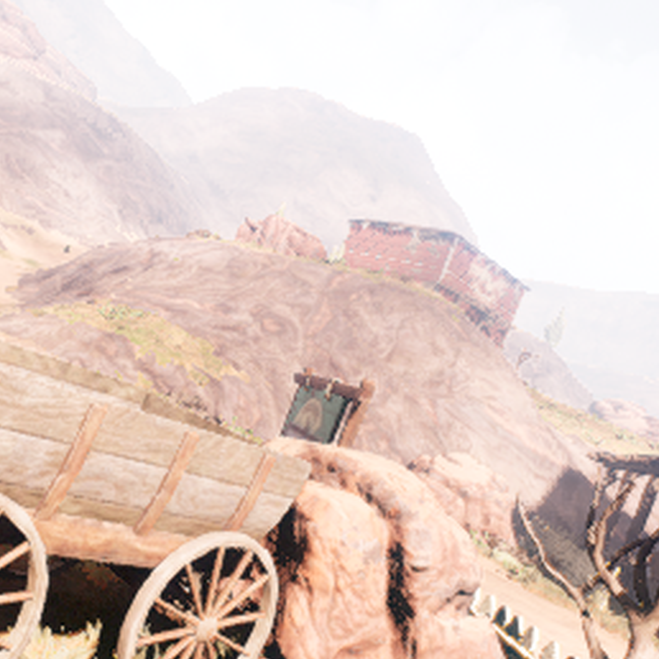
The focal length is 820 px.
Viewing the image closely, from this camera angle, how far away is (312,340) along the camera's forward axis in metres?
32.9

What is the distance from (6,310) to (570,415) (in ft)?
91.5

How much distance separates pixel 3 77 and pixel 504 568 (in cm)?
6036

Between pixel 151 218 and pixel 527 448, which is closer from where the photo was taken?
pixel 527 448

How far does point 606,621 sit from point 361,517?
12.7 meters

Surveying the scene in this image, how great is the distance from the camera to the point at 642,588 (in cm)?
697

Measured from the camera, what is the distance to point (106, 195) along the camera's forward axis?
6546 cm

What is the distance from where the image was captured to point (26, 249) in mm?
48064

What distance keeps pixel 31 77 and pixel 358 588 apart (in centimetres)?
7062

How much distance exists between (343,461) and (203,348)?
25.1 metres

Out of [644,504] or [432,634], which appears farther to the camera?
[644,504]

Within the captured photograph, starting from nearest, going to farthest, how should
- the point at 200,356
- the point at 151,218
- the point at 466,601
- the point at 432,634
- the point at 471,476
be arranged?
the point at 432,634 < the point at 466,601 < the point at 471,476 < the point at 200,356 < the point at 151,218

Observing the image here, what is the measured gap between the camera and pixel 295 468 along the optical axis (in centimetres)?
499

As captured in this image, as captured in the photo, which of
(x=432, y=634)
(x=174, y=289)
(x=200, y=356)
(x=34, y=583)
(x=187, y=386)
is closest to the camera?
(x=34, y=583)

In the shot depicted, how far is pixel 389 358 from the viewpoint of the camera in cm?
3370

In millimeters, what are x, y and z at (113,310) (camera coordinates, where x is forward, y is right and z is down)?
(29925, -8258, -731)

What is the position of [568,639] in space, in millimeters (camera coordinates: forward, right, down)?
(13433, 3442, 4755)

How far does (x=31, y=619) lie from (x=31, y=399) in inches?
41.7

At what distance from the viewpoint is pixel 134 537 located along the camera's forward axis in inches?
167

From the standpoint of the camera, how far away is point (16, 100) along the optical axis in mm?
63538

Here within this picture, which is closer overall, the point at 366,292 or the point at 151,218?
the point at 366,292

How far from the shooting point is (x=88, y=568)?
642cm

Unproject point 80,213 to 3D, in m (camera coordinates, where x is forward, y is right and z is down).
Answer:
(61.67, -19.67, -9.14)
